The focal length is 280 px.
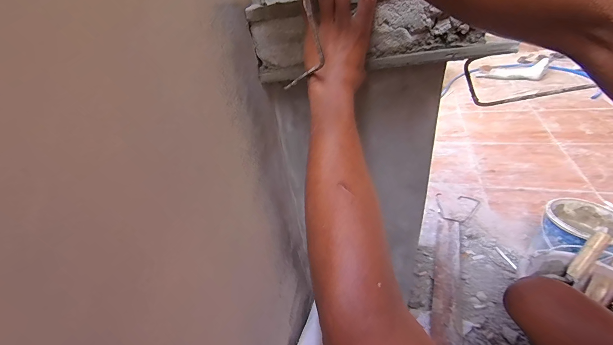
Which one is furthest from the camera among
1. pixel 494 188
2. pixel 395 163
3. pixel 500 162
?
pixel 500 162

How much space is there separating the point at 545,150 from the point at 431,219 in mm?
809

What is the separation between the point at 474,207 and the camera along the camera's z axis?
1122 millimetres

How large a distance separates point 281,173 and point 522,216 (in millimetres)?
990

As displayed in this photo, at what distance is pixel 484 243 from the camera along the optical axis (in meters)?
0.963

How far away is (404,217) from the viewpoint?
0.567 meters

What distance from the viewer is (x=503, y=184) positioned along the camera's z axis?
3.900 feet

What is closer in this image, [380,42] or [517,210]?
[380,42]

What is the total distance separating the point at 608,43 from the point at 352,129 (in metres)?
0.192

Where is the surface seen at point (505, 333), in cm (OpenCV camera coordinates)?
(46.9, 37.8, 67.4)

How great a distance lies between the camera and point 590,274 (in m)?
0.626

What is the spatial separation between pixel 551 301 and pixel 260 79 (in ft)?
1.812

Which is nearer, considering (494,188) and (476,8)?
(476,8)

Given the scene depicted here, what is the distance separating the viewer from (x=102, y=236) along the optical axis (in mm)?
472

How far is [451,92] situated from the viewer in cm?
209.8

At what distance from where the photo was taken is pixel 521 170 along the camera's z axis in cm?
127.8

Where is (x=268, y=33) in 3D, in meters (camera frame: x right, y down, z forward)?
(-0.054, -0.198, 0.404)

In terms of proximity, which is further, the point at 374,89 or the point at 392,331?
the point at 374,89

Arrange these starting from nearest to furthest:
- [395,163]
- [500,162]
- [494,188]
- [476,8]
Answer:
1. [476,8]
2. [395,163]
3. [494,188]
4. [500,162]

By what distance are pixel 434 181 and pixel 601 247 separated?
65.9cm

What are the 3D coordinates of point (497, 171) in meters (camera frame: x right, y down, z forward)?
(0.858, -0.007, 1.279)

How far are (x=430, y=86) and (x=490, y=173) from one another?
3.504 feet

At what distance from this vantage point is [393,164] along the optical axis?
0.518 meters
